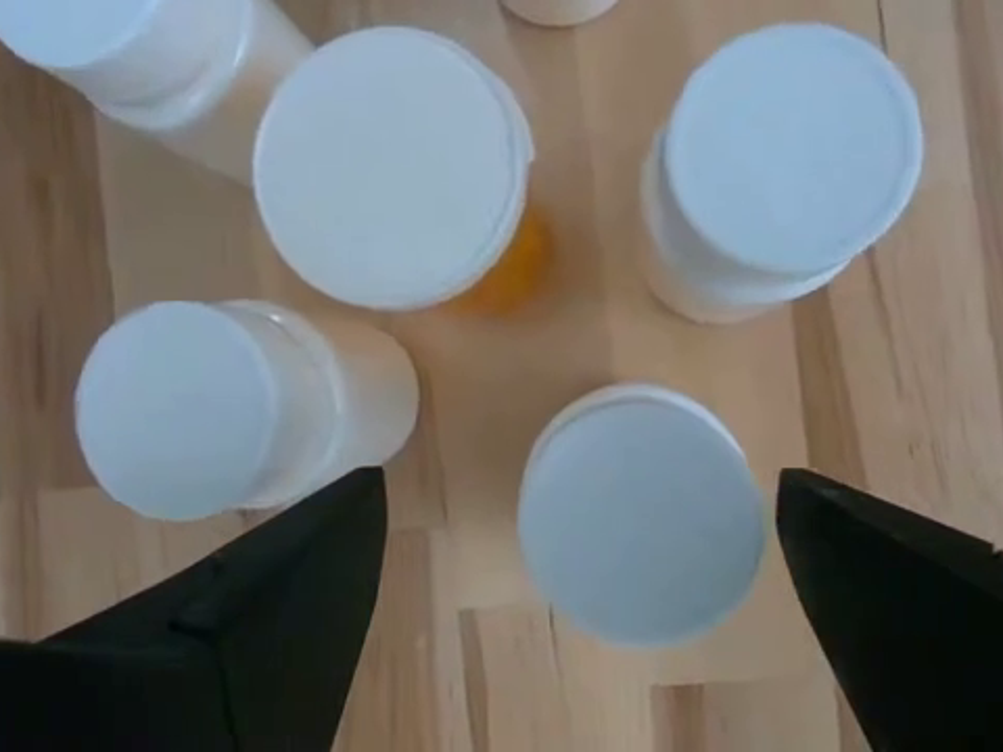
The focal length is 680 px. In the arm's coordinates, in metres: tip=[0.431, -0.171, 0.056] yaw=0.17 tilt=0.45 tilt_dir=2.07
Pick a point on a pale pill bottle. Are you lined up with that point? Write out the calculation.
Pale pill bottle: pixel (788, 149)
Going straight down, the gripper lands at: (593, 492)
Offset right in the picture ≈ 0.028 m
Offset up in the picture ≈ 0.049 m
Picture right, in the arm's axes = (cos(yaw), sin(yaw)) = (cos(0.17), sin(0.17)) = (0.986, 0.169)
Picture up, in the arm's axes = (-sin(yaw), cos(yaw)) = (-0.169, 0.986)
Move = offset right · picture right + offset up · picture up = 0.028 · (0.986, 0.169) + 0.049 · (-0.169, 0.986) = (0.019, 0.053) m
Goal = tip + move = (0.431, -0.171) + (0.019, 0.053) = (0.450, -0.118) m
Length of the move = √(0.019² + 0.053²) = 0.056 m
Lined up (within 0.02 m)? 0.056 ≥ 0.02, so no
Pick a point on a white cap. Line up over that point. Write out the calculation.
White cap: pixel (393, 138)
Going straight down, the gripper lands at: (593, 492)
Offset right in the picture ≈ -0.030 m
Offset up in the picture ≈ 0.055 m
Picture right, in the arm's axes = (cos(yaw), sin(yaw)) = (cos(0.17), sin(0.17)) = (0.986, 0.169)
Picture up, in the arm's axes = (-sin(yaw), cos(yaw)) = (-0.169, 0.986)
Move = offset right · picture right + offset up · picture up = -0.030 · (0.986, 0.169) + 0.055 · (-0.169, 0.986) = (-0.039, 0.049) m
Goal = tip + move = (0.431, -0.171) + (-0.039, 0.049) = (0.392, -0.122) m
Length of the move = √((-0.039)² + 0.049²) = 0.063 m
Lined up to begin with (within 0.02 m)? 0.063 ≥ 0.02, so no
